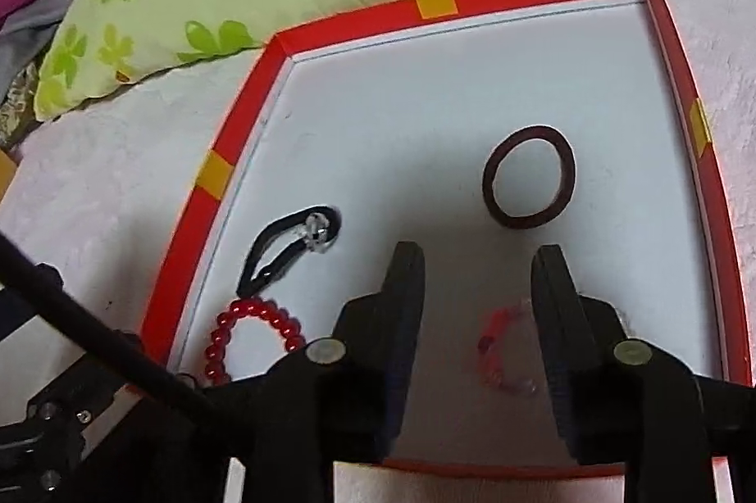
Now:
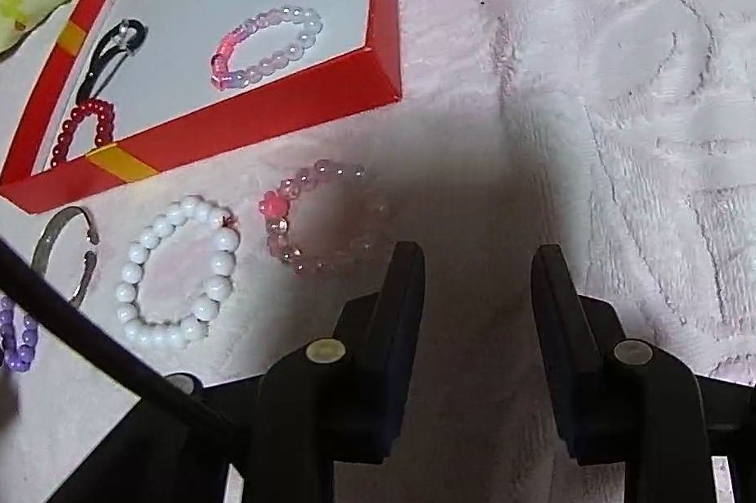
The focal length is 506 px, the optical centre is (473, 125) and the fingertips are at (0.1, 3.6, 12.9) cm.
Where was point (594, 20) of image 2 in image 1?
out of view
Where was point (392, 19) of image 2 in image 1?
[742, 357]
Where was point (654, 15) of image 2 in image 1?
out of view
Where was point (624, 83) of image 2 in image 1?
out of view
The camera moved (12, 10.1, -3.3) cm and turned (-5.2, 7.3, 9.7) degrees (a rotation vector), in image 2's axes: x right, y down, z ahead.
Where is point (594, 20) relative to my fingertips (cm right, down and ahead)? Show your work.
Same point in image 1: out of view, so can't triangulate
Depth by eye ~ 18.8 cm
Right of the camera ~ 4.7 cm
Down from the camera ~ -4.1 cm
From the fingertips = (right, down, depth) - fingertips = (4.7, -4.1, 18.8) - (0.1, 3.6, 12.9) = (4.6, -7.7, 5.9) cm
Between the fingers? no
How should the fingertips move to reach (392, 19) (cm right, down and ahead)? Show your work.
Same point in image 1: (742, 357)
Lens distortion: too large to triangulate
Depth by eye ~ 20.3 cm
Right of the camera ~ -3.3 cm
Down from the camera ~ -4.4 cm
From the fingertips = (right, down, depth) - fingertips = (-3.3, -4.4, 20.3) - (0.1, 3.6, 12.9) = (-3.4, -8.0, 7.4) cm
Between the fingers? no
